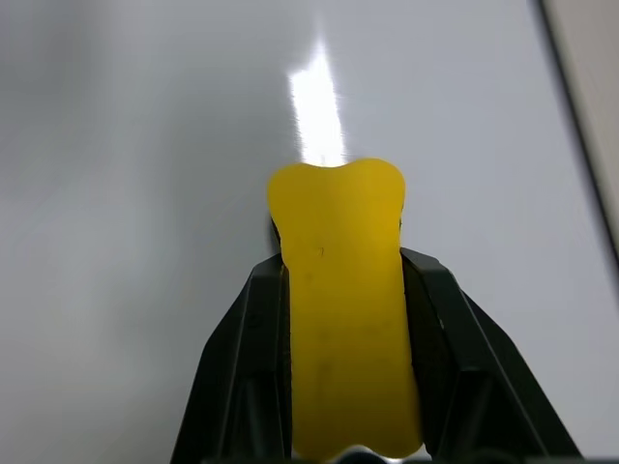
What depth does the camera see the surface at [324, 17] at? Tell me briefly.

The depth at the surface at [324, 17] is 13.8 centimeters.

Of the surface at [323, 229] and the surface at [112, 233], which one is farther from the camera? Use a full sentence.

Of the surface at [112, 233] and the surface at [323, 229], the camera is farther from the surface at [112, 233].

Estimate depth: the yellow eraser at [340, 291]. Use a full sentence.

The range from the camera to the yellow eraser at [340, 291] is 8.3 centimeters.

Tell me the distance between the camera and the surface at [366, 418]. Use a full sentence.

Judging by eye, the surface at [366, 418] is 7.6 centimeters from the camera.

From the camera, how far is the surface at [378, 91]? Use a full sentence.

Relative to the camera, the surface at [378, 91] sits at a depth of 13.5 centimeters.

